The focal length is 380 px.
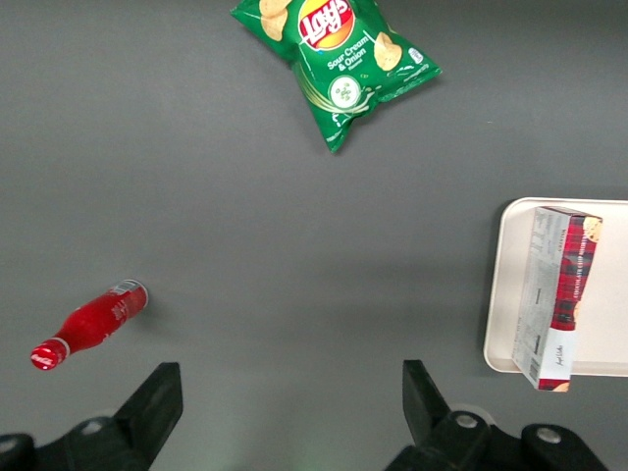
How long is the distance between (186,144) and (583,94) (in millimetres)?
532

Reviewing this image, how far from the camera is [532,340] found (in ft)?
1.737

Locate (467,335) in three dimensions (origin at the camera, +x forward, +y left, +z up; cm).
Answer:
(57.3, -22.8, -14.3)

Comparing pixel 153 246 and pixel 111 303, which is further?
pixel 153 246

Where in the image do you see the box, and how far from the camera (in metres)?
(555,295), 0.474 metres

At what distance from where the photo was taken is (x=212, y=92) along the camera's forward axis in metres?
0.505

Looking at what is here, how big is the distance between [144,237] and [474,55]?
0.514m

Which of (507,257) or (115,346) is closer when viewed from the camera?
(507,257)

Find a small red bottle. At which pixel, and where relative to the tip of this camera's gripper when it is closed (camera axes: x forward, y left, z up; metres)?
(88, 324), offset (0.272, 0.251, -0.044)

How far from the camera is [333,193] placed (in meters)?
0.530

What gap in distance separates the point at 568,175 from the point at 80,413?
0.822 metres

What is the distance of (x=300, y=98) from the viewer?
1.655 feet

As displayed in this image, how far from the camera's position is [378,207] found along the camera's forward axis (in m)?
0.533

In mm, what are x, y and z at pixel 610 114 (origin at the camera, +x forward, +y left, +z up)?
(502, -389, 167)

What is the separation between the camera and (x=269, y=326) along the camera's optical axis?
0.575 metres

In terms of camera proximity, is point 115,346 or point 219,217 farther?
point 115,346

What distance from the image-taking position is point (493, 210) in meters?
0.532

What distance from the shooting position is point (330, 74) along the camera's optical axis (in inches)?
17.26

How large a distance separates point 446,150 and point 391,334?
27.7cm

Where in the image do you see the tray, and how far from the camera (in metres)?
(497, 295), 0.556 metres
